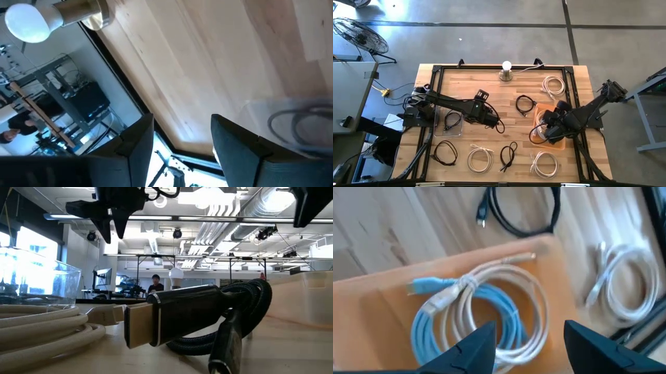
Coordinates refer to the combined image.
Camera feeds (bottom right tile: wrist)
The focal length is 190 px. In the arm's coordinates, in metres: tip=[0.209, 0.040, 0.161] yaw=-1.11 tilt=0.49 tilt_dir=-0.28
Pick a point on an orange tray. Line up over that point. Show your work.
Orange tray: at (386, 289)
Spot straight below the gripper: (480, 306)
Offset right in the picture ≈ -0.116 m
Offset up in the picture ≈ 0.024 m
Picture right, in the arm's axes = (cos(yaw), sin(yaw)) = (cos(-1.11), sin(-1.11)) = (0.445, -0.896)
Picture up, in the arm's axes = (-sin(yaw), cos(yaw)) = (0.896, 0.445)
Move = offset right × picture right + offset up × picture up = -0.116 × (0.445, -0.896) + 0.024 × (0.896, 0.445) = (-0.030, 0.115) m
Target = tip + move = (0.209, 0.040) + (-0.030, 0.115) = (0.179, 0.155) m
Distance to move = √((-0.030)² + 0.115²) = 0.119 m
Already lined up (within 0.02 m)? 0.119 ≥ 0.02, so no
